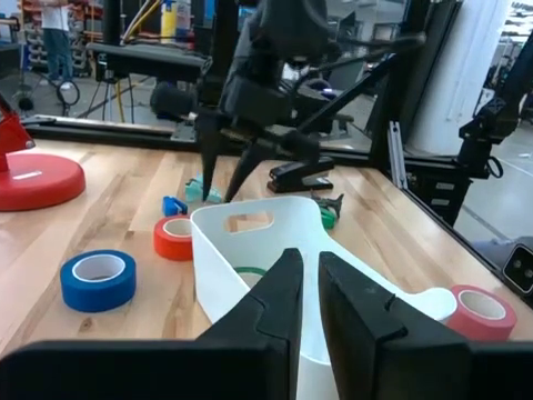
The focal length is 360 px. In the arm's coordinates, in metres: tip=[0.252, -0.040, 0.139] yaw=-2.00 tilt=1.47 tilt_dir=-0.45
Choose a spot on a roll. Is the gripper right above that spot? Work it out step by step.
Roll: at (98, 276)
Spot straight below the gripper: below the picture
Gap right in the picture ≈ -0.155 m
Gap up in the picture ≈ 0.181 m
Picture right, in the arm's axes = (cos(yaw), sin(yaw)) = (cos(-2.00), sin(-2.00)) = (-0.416, -0.909)
Picture up, in the arm's axes = (-sin(yaw), cos(yaw)) = (0.909, -0.416)
Move = gap right * picture right + gap up * picture up = -0.155 * (-0.416, -0.909) + 0.181 * (0.909, -0.416) = (0.229, 0.066) m
Goal = tip + move = (0.252, -0.040) + (0.229, 0.066) = (0.481, 0.026) m
Length of the move = sqrt(0.229^2 + 0.066^2) = 0.238 m
Lined up (within 0.02 m)? 0.238 >= 0.02, so no
